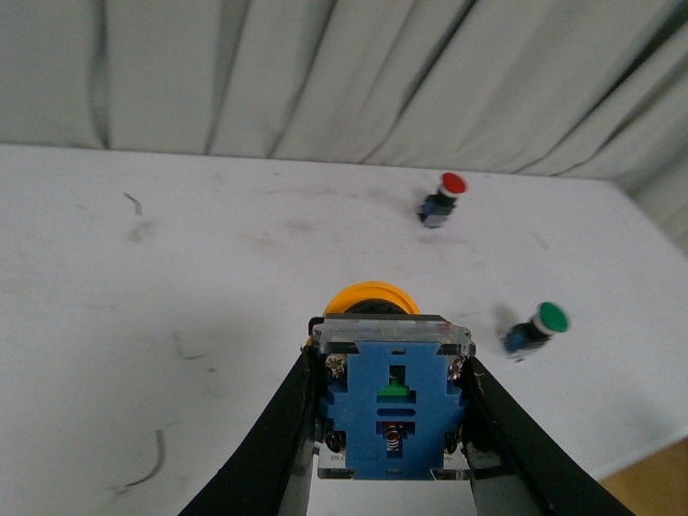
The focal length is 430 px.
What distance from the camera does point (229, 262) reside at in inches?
17.94

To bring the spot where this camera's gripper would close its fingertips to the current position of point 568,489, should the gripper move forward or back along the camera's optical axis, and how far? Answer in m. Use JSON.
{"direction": "back", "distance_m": 0.040}

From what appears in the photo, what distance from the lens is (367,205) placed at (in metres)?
0.599

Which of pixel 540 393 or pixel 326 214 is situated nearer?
pixel 540 393

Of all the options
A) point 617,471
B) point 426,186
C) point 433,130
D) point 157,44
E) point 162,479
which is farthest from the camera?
point 426,186

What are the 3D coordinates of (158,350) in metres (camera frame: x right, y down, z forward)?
(-0.161, 0.075, 0.369)

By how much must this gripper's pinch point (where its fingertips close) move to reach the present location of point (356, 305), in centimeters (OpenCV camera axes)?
(-0.6, -1.0, 1.4)

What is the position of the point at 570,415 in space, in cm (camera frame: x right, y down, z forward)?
(25.9, 17.5, 48.9)

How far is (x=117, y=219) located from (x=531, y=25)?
52.4 cm

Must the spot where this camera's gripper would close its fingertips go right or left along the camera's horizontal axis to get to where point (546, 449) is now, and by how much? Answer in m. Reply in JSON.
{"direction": "right", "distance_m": 0.024}

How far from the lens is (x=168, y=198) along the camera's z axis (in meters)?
0.480

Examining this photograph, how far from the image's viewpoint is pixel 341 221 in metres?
0.560

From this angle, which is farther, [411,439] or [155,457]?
[155,457]

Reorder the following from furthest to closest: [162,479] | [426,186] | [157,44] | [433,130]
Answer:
[426,186], [433,130], [157,44], [162,479]

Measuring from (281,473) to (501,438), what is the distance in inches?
1.46

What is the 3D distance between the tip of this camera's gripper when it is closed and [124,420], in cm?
30.3

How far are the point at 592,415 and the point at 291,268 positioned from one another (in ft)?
1.291

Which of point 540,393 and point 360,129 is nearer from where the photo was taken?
point 540,393

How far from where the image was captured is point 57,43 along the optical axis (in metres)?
0.374

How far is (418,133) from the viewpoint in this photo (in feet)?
2.015

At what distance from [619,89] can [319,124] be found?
0.483 metres

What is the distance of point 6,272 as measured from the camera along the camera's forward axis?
0.365 metres

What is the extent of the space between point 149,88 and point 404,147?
0.353 meters

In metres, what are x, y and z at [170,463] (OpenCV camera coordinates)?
(-0.130, 0.150, 0.318)

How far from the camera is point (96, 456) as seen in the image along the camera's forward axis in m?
0.305

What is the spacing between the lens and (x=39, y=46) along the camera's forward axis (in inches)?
14.66

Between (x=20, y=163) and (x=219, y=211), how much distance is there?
0.203 meters
